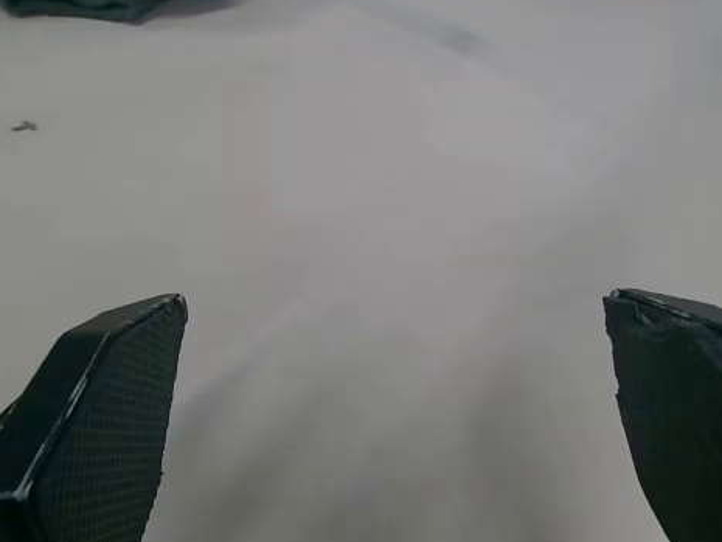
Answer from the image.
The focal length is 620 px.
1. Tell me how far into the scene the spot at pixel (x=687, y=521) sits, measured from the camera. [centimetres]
8
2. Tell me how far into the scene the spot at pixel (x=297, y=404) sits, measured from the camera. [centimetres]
16
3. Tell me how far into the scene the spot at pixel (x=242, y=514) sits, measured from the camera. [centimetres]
13
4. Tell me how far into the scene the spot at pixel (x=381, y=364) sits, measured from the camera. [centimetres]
17
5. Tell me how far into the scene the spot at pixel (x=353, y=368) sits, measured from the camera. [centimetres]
17
